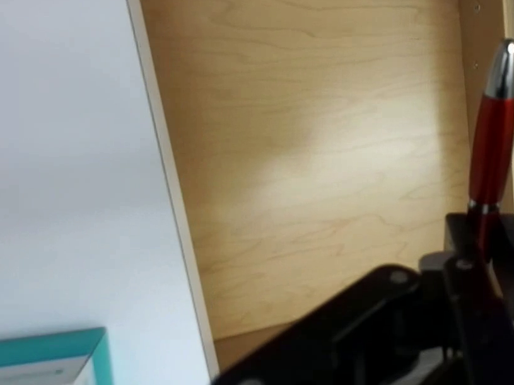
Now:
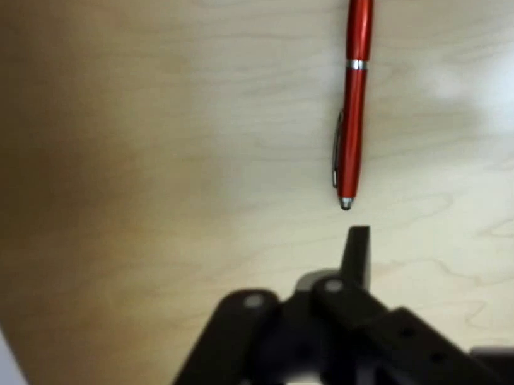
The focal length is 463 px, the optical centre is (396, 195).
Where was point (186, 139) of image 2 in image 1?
[227, 140]
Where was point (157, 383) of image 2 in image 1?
hidden
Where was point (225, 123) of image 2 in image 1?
[252, 130]
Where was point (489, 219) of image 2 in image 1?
[406, 188]
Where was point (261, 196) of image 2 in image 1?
[271, 176]
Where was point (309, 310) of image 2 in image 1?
on the gripper
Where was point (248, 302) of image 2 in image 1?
on the gripper
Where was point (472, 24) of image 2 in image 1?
[392, 77]
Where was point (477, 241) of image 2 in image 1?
[400, 202]
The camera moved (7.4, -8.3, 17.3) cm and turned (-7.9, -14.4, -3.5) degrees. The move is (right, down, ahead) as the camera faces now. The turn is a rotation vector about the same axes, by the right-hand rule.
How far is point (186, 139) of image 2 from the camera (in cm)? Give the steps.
Same point in image 1: (227, 140)
Lens distortion: small
With the camera's turn undone = (227, 140) rotated by (7.9, 14.4, 3.5) degrees = (353, 72)
Shift in x = 353 - 186 = 167 px
Pixels from centre = 353 - 396 = -43 px
Depth = (focal length * move right - pixels from centre * move ahead) / shift = (463 * 7.4 - (-43) * 17.3) / 167 = (3426.2 - (-743.9)) / 167 = 4170.1 / 167 = 25.0 cm
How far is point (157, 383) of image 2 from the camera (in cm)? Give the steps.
Same point in image 1: hidden, so can't triangulate
Depth by eye: about 30.1 cm
